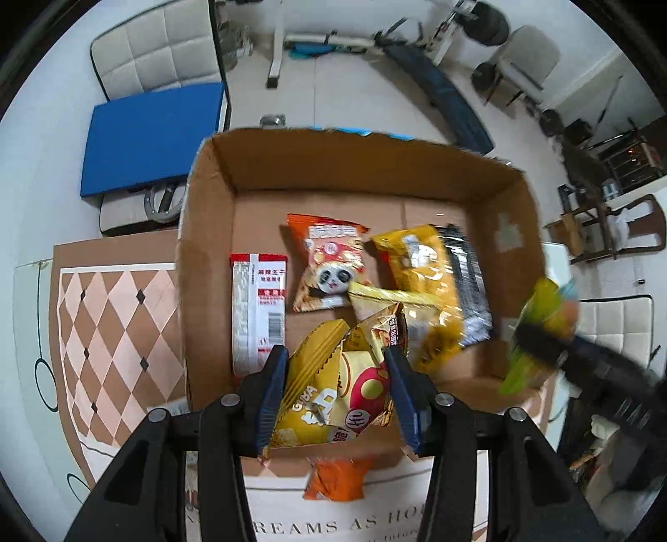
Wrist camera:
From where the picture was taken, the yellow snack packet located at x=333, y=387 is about 105 mm away.
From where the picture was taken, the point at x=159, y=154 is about 472 mm away.
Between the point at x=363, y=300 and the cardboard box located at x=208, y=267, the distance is 141 mm.
